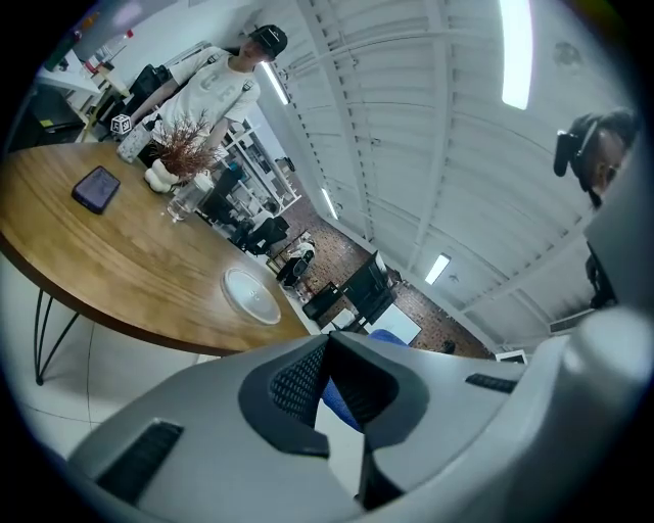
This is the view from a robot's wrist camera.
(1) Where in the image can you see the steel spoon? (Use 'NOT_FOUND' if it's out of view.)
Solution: NOT_FOUND
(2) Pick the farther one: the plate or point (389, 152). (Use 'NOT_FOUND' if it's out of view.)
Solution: Point (389, 152).
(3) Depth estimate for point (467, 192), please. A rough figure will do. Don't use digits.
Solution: One hundred forty-nine centimetres.
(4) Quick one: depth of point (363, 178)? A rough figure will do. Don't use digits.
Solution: Two hundred ninety-two centimetres.
